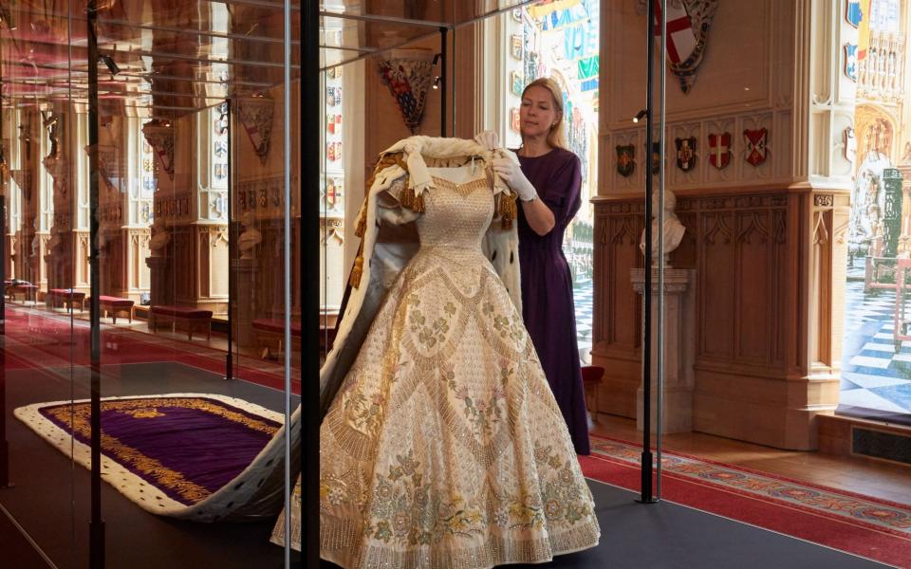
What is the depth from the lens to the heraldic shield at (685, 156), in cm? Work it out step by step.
Edge pixels: (685, 137), (687, 171)
Physical size across the view ≈ 21.1 cm
Apparent size = √((687 - 685)² + (171 - 137)²) = 34 px
Focal length ≈ 1020 px
Depth = focal length × physical size / apparent size = 1020 × 21.1 / 34 = 633.0 cm
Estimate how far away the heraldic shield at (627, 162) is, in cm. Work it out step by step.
Edge pixels: (625, 144), (626, 177)
Physical size across the view ≈ 18.5 cm
Apparent size = √((626 - 625)² + (177 - 144)²) = 33 px
Depth = focal length × physical size / apparent size = 1020 × 18.5 / 33 = 571.8 cm
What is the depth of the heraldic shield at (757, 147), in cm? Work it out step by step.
Edge pixels: (755, 128), (757, 166)
Physical size across the view ≈ 21.6 cm
Apparent size = √((757 - 755)² + (166 - 128)²) = 38 px
Depth = focal length × physical size / apparent size = 1020 × 21.6 / 38 = 579.8 cm
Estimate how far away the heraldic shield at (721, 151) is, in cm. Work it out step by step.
Edge pixels: (719, 133), (720, 170)
Physical size across the view ≈ 21.8 cm
Apparent size = √((720 - 719)² + (170 - 133)²) = 37 px
Depth = focal length × physical size / apparent size = 1020 × 21.8 / 37 = 601.0 cm
